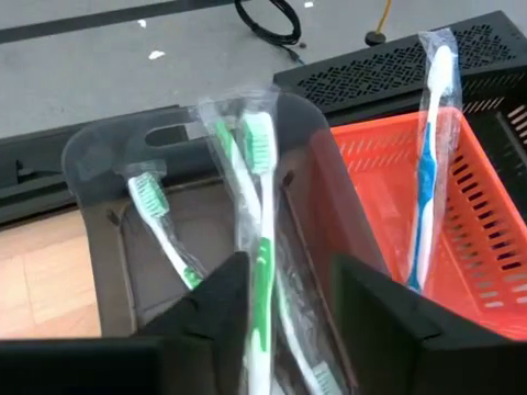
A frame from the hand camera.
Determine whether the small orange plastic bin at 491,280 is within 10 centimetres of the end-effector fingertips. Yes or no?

no

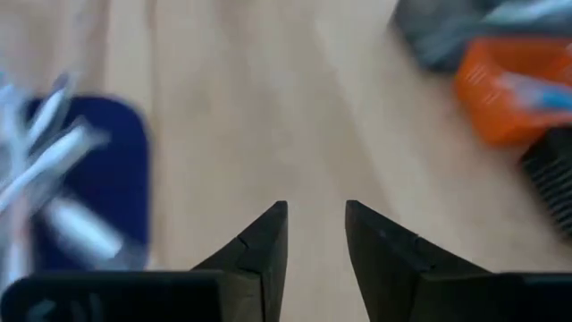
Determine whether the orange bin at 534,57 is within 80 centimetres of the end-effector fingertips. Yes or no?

yes

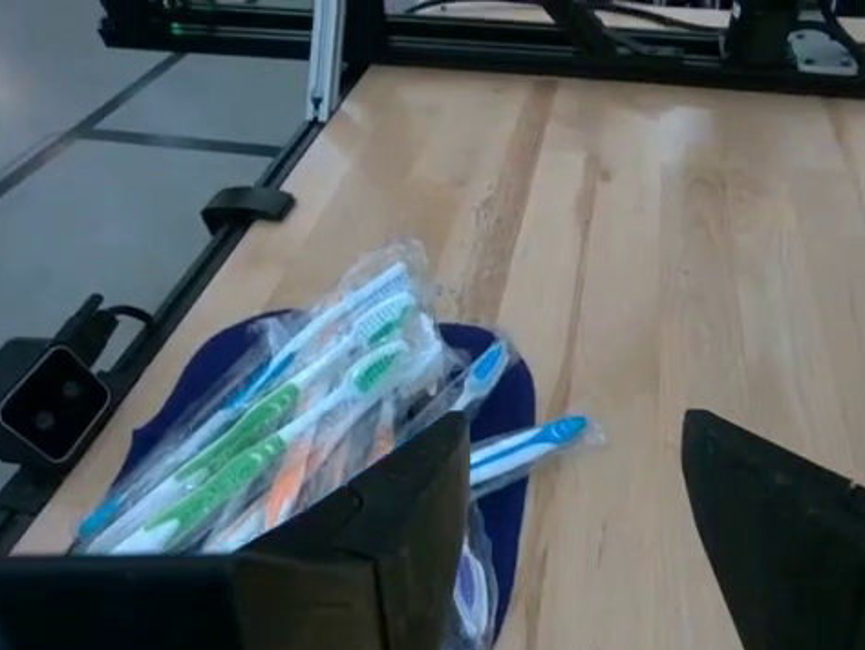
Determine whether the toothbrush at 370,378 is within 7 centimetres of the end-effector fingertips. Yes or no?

no

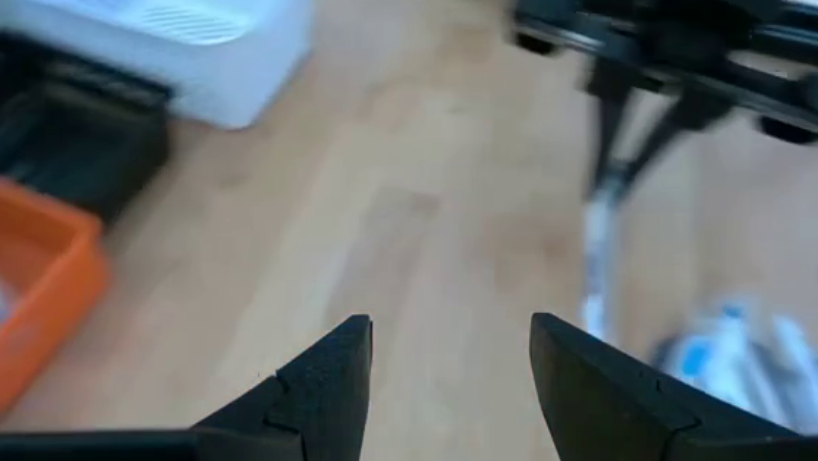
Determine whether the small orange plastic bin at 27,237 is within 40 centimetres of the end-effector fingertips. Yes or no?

yes

